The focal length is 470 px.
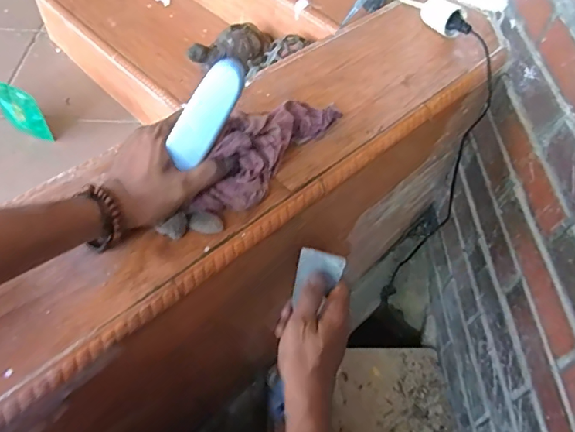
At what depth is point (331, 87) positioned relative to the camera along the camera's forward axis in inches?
24.60

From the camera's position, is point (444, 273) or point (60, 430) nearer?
point (60, 430)

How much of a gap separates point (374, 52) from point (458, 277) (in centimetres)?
40.9

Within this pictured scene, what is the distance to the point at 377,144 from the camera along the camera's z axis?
57.3 cm

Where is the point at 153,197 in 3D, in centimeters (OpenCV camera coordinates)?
(-12.2, -1.7, 42.2)

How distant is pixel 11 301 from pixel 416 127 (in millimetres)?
495

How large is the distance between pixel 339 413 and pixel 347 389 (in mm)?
46

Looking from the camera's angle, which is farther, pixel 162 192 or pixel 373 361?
pixel 373 361

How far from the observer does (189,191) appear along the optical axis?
429mm

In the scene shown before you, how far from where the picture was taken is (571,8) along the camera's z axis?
1.998 ft

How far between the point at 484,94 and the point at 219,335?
51.8 cm

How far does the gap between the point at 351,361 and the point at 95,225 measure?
1.995 feet

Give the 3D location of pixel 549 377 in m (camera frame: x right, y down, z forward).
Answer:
(0.319, 0.197, 0.580)

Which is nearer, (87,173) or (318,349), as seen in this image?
(318,349)

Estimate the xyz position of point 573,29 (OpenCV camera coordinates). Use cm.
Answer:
(34.3, -22.4, 57.6)

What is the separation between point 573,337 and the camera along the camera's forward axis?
21.41 inches

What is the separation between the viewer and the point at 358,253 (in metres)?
0.81

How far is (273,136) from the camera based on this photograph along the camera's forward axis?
0.48 metres

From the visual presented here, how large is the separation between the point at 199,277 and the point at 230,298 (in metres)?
0.08

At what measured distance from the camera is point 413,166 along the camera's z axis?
0.71 meters

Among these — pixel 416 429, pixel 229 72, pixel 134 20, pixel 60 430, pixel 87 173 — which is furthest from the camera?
pixel 134 20

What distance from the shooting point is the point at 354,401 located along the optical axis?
82.7 cm

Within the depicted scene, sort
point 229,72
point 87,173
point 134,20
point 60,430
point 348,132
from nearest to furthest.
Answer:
point 229,72
point 60,430
point 87,173
point 348,132
point 134,20
